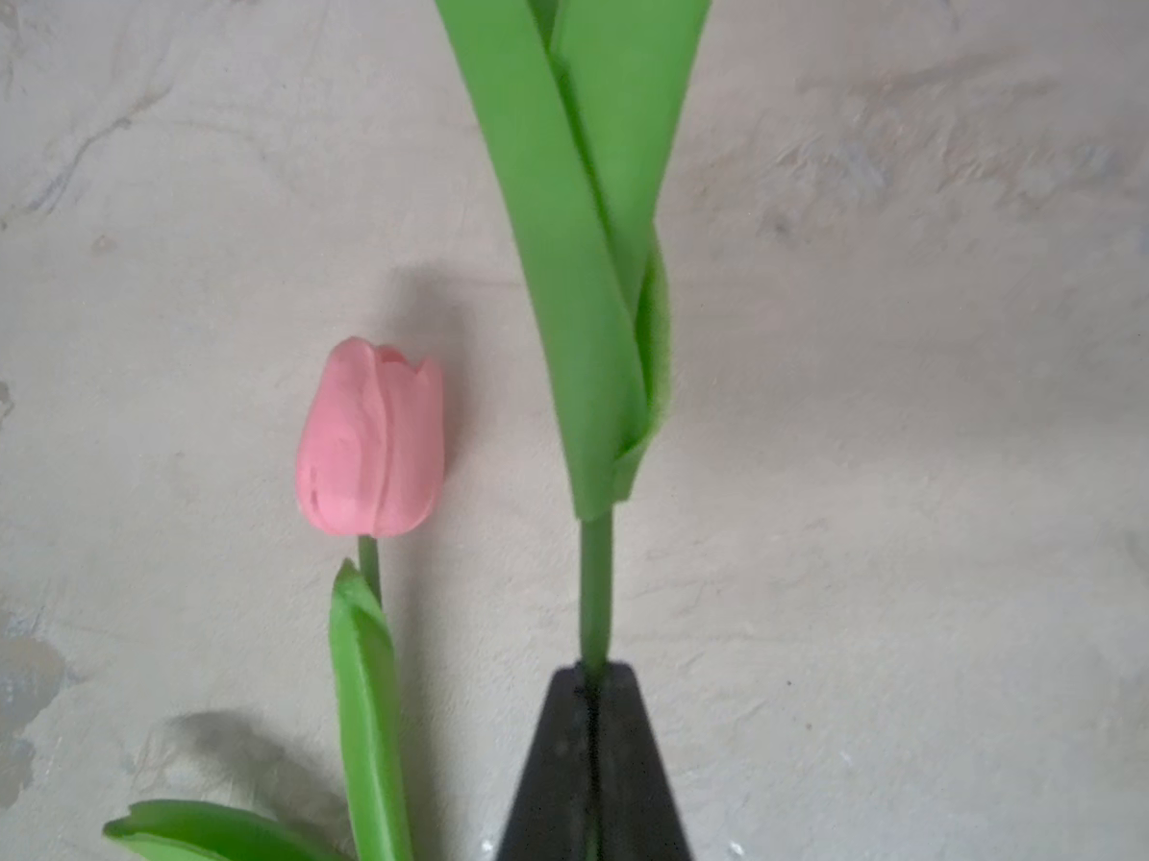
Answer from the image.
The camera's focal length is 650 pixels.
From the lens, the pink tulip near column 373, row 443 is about 15 cm away.
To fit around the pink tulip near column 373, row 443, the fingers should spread 3 cm.
